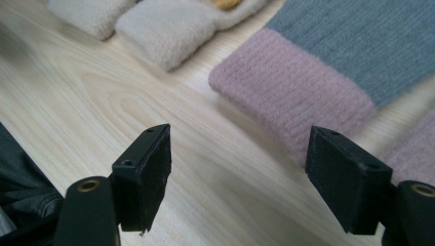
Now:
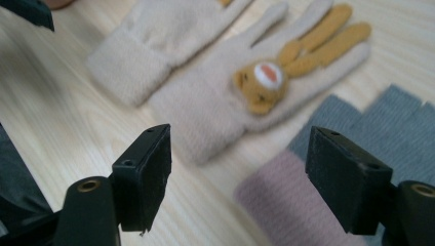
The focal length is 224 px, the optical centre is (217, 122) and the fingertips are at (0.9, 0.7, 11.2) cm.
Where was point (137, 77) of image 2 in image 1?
[101, 5]
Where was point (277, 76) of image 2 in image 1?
out of view
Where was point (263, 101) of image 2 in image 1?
out of view
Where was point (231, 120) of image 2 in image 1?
[199, 17]
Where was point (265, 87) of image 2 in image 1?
out of view
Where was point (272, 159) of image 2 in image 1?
[246, 41]
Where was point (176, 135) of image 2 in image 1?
[144, 41]
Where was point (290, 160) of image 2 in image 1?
[266, 34]
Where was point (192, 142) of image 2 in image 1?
[159, 42]
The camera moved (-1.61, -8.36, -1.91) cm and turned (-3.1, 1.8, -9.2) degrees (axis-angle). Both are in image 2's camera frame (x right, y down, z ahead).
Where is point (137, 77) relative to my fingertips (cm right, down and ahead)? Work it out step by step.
In image 1: (101, 5)
Lens distortion: small
Without the rotation = (101, 5) rotated by (3.1, -1.8, 9.2) degrees = (110, -32)
Disparity in y = -32 - 77 = -109 px
Pixels from centre = -32 - 122 = -154 px
Depth = (focal length * move down - pixels from centre * move ahead) / disparity = (224 * (-8.36) - (-154) * (-1.91)) / (-109) = (-1872.64 - 294.14) / (-109) = -2166.78 / (-109) = 19.9 cm
Right of the camera = (x - centre x) * depth / focal length = (137 - 217) * 19.9 / 224 = -7.1 cm
Down from the camera = (y - centre y) * depth / focal length = (77 - 122) * 19.9 / 224 = -4.0 cm
Offset = (right, down, depth) - fingertips = (-7.1, -4.0, 19.9) - (0.9, 0.7, 11.2) = (-8.0, -4.7, 8.7) cm
Would closing now pinch that exact spot? no
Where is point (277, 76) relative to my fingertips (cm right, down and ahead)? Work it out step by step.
In image 1: out of view, so can't triangulate
Depth ~ 16.7 cm
Right of the camera = (x - centre x) * depth / focal length = (277 - 217) * 16.7 / 224 = 4.5 cm
Down from the camera = (y - centre y) * depth / focal length = (76 - 122) * 16.7 / 224 = -3.4 cm
Offset = (right, down, depth) - fingertips = (4.5, -3.4, 16.7) - (0.9, 0.7, 11.2) = (3.6, -4.1, 5.5) cm
Would closing now pinch that exact spot? no
